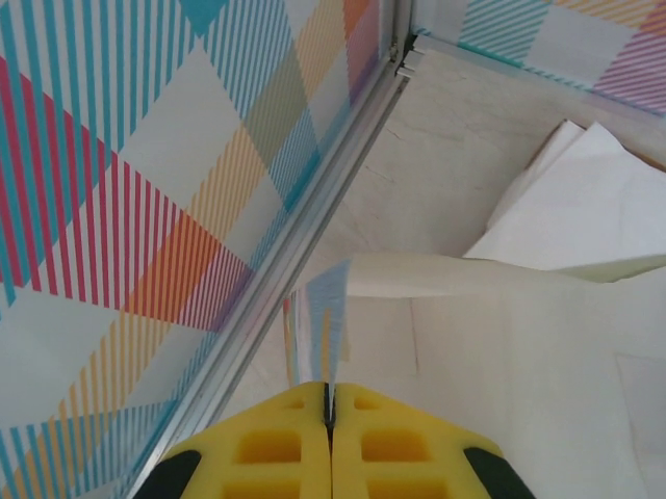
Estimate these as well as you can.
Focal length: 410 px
What distance is point (267, 184) from the camera at?
Estimated at 0.431 meters.

What distance is point (81, 401) from the camera at?
Estimated at 0.301 meters.

What distance is point (503, 153) from the camera at?
Estimated at 0.474 meters.

What distance is point (223, 137) from the camera at?
Estimated at 0.318 meters.

What distance is point (72, 271) from the camera at?
Estimated at 0.237 meters.

What distance is point (557, 66) from the camera at?
Estimated at 0.493 meters.

Give the depth of point (185, 17) relative to the camera.
Roughly 0.230 meters.

